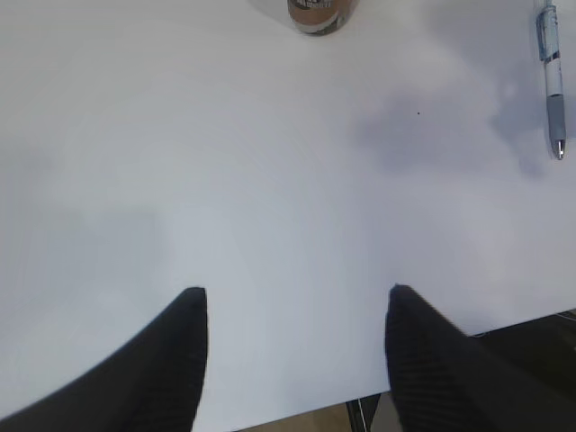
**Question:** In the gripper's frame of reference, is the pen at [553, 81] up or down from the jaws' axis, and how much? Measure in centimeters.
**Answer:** up: 3.2 centimeters

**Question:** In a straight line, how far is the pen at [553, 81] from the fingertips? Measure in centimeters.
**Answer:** roughly 37.1 centimeters

